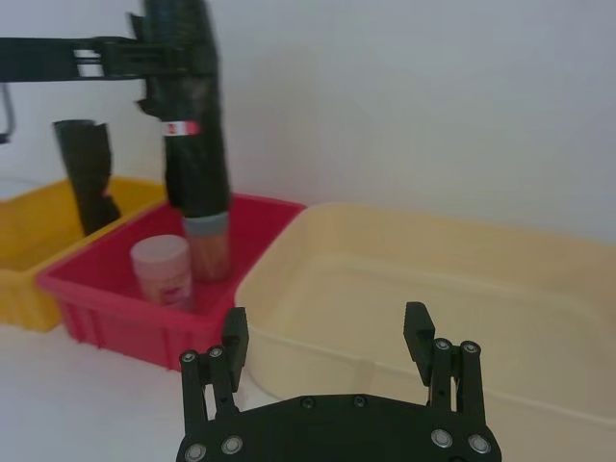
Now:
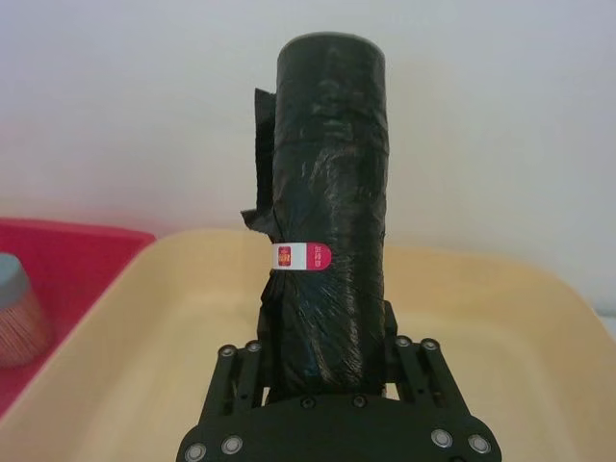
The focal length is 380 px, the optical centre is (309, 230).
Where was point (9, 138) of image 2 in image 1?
hidden
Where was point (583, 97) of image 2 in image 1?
out of view
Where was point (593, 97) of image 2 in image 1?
out of view
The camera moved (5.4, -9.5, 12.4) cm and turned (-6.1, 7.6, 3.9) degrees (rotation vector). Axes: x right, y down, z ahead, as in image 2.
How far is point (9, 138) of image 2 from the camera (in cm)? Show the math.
Match in image 1: hidden, so can't triangulate
Depth by eye ≈ 38.8 cm
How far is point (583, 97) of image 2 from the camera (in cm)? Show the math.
Match in image 1: out of view, so can't triangulate
Depth by eye ≈ 27.1 cm
